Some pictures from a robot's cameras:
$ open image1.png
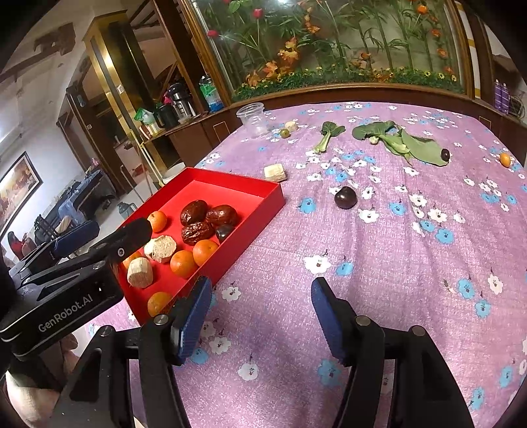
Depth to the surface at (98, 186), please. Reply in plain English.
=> Its depth is about 2956 millimeters.
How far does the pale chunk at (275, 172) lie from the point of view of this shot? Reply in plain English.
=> Looks like 305 millimeters.
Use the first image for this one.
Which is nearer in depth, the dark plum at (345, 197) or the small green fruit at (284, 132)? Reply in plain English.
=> Closer: the dark plum
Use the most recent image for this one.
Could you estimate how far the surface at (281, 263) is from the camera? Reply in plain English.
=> I'd estimate 208 millimeters.
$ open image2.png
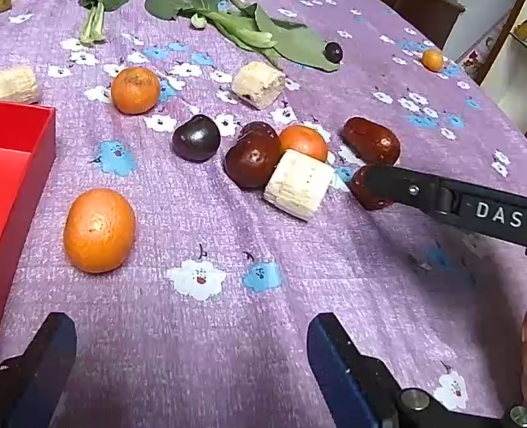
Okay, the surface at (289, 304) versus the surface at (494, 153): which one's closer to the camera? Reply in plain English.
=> The closer one is the surface at (289, 304).
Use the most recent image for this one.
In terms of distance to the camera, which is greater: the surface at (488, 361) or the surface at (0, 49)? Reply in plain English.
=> The surface at (0, 49), it's more distant.
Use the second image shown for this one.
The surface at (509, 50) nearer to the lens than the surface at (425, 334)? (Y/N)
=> N
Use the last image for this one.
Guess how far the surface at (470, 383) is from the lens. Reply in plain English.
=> It's 193 millimeters away.
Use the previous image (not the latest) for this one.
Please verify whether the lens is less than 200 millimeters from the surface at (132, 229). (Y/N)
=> Y
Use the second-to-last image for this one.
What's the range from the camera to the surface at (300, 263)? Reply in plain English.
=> About 202 millimeters from the camera.
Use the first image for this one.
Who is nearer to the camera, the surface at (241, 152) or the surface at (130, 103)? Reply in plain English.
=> the surface at (241, 152)
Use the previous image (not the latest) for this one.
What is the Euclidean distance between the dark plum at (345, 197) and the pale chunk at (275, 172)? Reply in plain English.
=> About 123 millimeters apart.
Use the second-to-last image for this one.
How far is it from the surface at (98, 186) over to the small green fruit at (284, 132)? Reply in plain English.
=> Estimated: 4121 millimeters.
